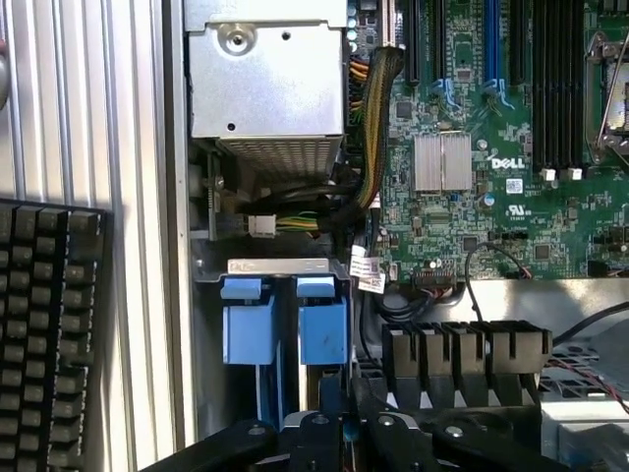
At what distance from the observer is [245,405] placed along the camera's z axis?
0.22m

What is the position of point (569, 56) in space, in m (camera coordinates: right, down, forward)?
(0.198, -0.142, 0.296)

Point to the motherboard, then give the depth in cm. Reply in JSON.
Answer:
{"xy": [490, 148], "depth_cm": 30.0}

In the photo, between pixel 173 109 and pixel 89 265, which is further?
pixel 89 265

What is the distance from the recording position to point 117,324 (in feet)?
1.09

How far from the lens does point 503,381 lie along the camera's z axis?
9.10 inches

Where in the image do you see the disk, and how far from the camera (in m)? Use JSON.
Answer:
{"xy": [322, 329], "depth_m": 0.169}

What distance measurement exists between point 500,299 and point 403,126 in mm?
162

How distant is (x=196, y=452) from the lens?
8.9 centimetres

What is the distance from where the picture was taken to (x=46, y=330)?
11.70 inches

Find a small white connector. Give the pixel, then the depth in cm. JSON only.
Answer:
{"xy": [261, 224], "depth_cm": 22.0}

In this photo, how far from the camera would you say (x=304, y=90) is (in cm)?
15.6

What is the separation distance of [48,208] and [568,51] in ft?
1.38

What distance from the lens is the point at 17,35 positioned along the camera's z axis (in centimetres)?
32.0

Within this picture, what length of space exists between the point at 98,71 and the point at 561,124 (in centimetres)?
37.6

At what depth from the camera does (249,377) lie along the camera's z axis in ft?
0.69

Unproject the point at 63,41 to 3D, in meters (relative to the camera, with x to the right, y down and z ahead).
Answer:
(-0.210, -0.167, 0.320)

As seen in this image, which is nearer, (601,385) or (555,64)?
(601,385)

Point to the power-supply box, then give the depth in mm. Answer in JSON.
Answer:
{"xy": [265, 79], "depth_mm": 156}

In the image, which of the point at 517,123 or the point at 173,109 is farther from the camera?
the point at 517,123

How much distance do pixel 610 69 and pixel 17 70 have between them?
479 mm
